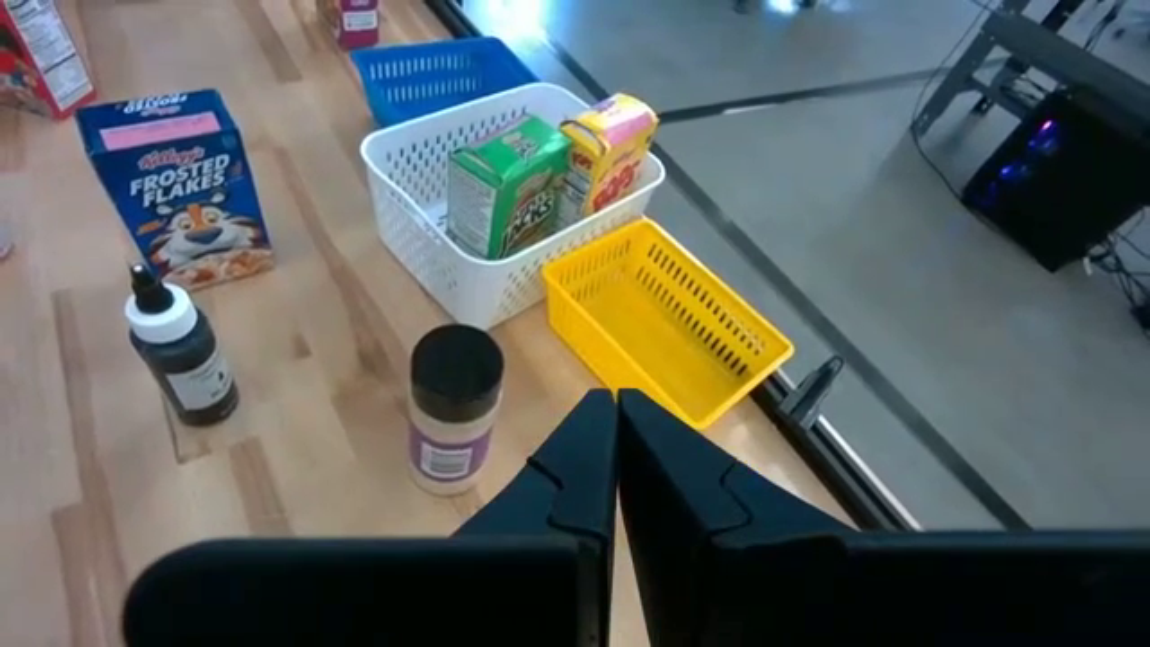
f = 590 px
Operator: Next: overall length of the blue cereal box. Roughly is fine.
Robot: 13 centimeters.
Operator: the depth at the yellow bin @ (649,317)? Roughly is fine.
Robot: 47 centimeters.
